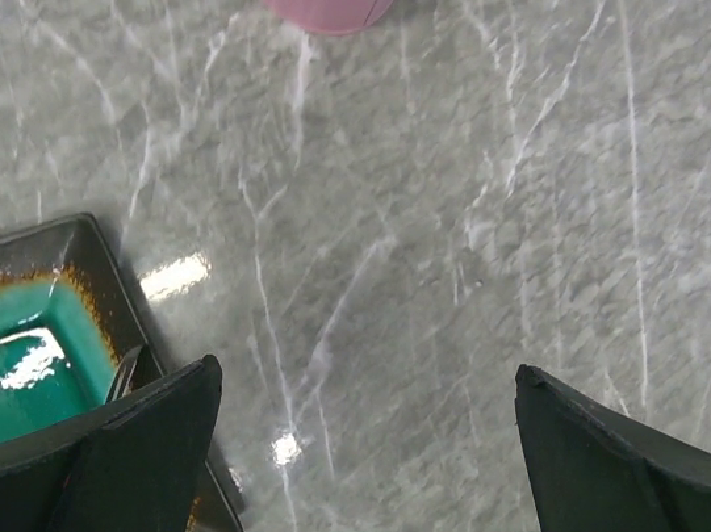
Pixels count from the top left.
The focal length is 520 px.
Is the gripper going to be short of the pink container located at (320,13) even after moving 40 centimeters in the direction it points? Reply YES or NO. NO
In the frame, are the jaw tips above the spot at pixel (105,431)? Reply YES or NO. YES
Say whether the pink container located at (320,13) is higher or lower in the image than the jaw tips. higher
